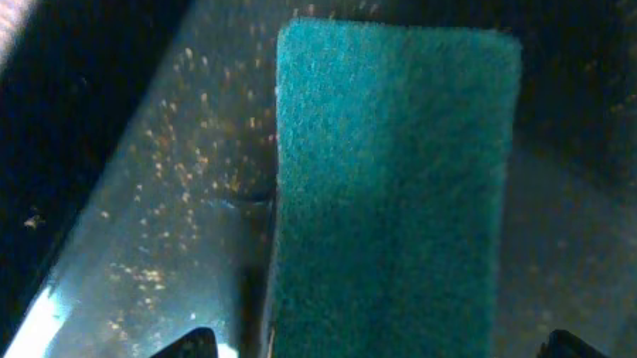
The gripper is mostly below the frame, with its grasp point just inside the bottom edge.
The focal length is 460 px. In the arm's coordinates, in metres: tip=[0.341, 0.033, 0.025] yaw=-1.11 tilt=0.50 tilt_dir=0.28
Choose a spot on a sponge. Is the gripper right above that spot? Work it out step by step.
Sponge: pixel (391, 220)
Where the gripper would land: (373, 349)
Offset right in the image ≈ 0.004 m
Offset up in the image ≈ 0.028 m
Image right, in the arm's axes = (cos(yaw), sin(yaw)) = (cos(-1.11), sin(-1.11)) = (0.445, -0.896)
Image up, in the arm's axes = (-sin(yaw), cos(yaw)) = (0.896, 0.445)
Move = offset right × image right + offset up × image up = 0.004 × (0.445, -0.896) + 0.028 × (0.896, 0.445) = (0.027, 0.009) m
Goal = tip + move = (0.341, 0.033) + (0.027, 0.009) = (0.368, 0.042) m
Distance to move = √(0.027² + 0.009²) = 0.028 m
Lined up (within 0.02 m)? 0.028 ≥ 0.02, so no
